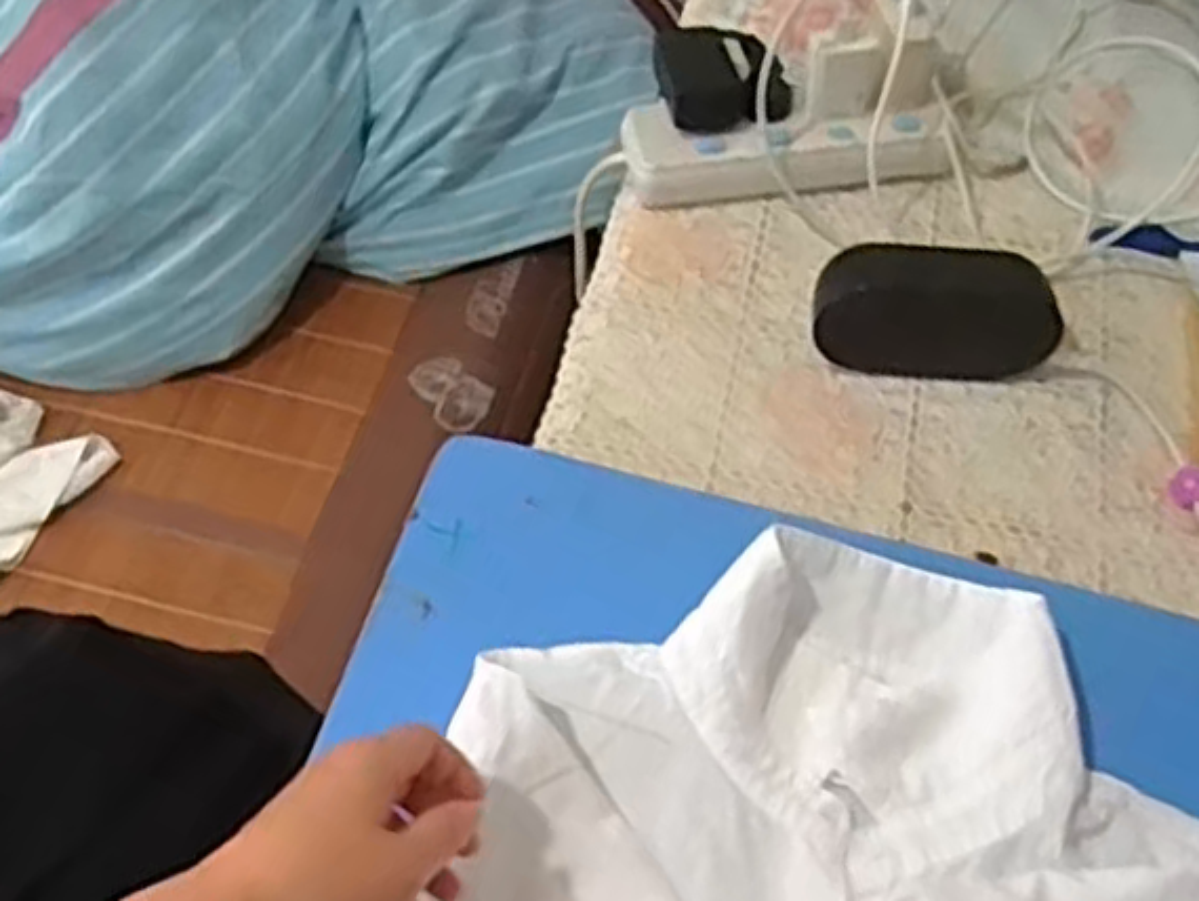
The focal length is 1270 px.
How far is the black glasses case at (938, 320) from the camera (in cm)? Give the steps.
Edges: (812, 305), (1064, 322)
Actual span: about 14.6 cm
Span in pixels = sqrt((1064 - 812)^2 + (322 - 305)^2) = 253 px
Depth = focal length * actual span / span in pixels = 1270 * 14.6 / 253 = 73.3 cm
